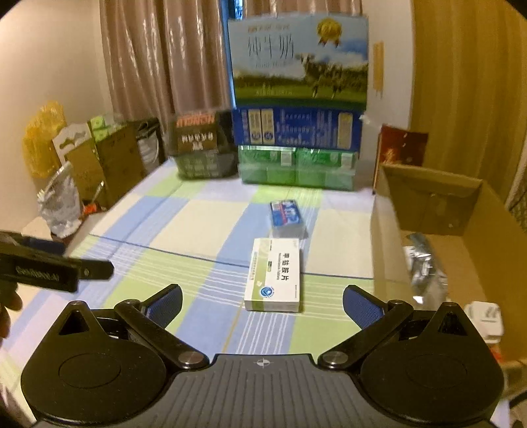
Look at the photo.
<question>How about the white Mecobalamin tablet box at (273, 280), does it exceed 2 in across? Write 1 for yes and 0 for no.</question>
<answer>1</answer>
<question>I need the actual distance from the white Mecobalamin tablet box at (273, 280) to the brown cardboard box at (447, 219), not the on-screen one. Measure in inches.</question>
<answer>13.4 in</answer>
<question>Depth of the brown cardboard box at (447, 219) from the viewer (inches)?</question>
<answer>14.4 in</answer>
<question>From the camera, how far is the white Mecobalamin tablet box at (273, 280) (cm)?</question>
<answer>32.6 cm</answer>
